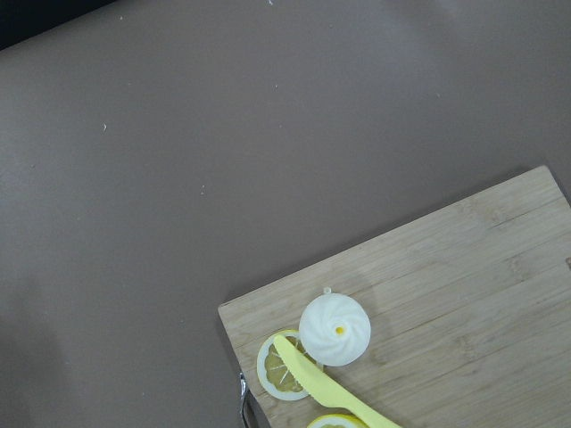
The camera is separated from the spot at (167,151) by forty-two centimetres.
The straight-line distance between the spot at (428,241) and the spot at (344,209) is eight centimetres.
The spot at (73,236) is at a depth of forty-one centimetres.
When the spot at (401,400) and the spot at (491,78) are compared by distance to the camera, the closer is the spot at (401,400).
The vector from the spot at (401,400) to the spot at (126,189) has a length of thirty-two centimetres.
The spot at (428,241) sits thirty-seven centimetres from the camera.
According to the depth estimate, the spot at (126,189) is forty-one centimetres from the camera.
